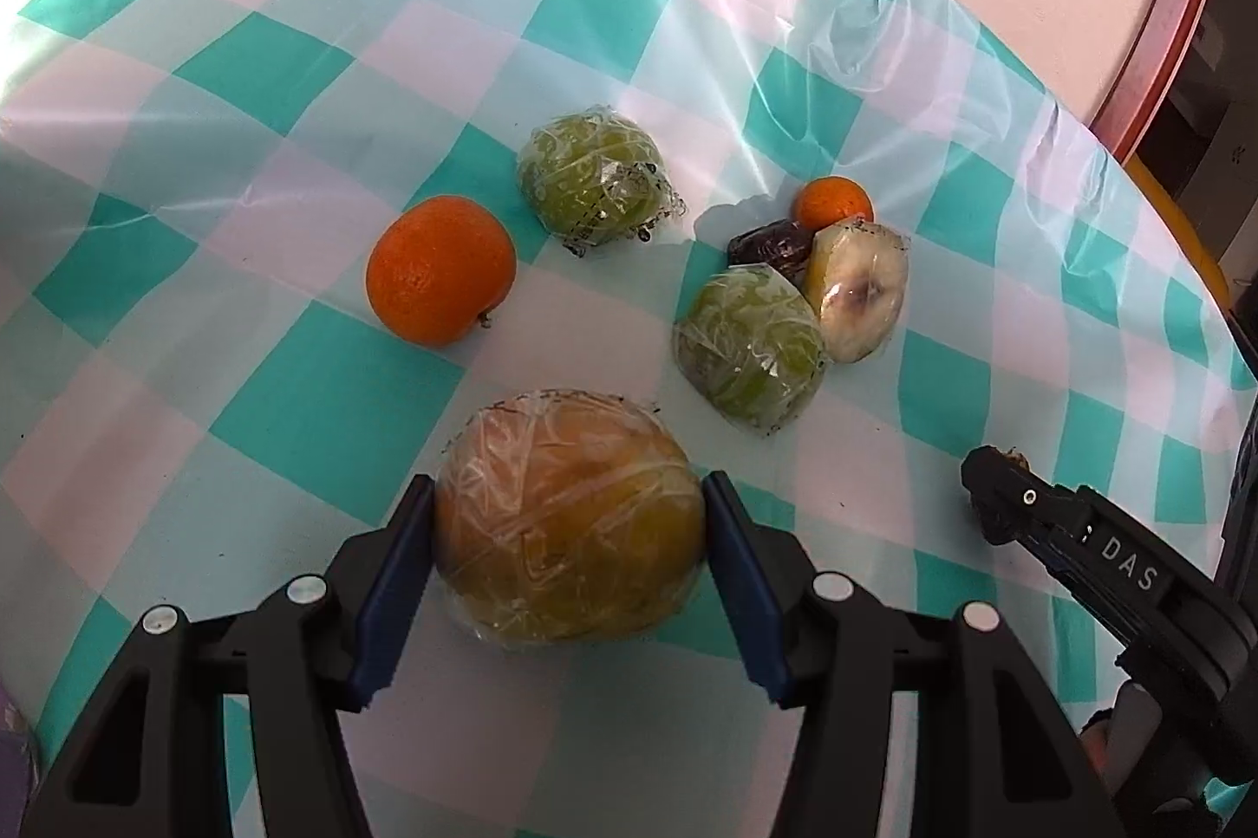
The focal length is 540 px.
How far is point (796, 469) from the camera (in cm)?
17.0
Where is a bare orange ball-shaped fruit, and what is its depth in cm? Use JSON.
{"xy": [442, 265], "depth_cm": 13.6}
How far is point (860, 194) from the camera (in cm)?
21.2
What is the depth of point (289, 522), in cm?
11.5
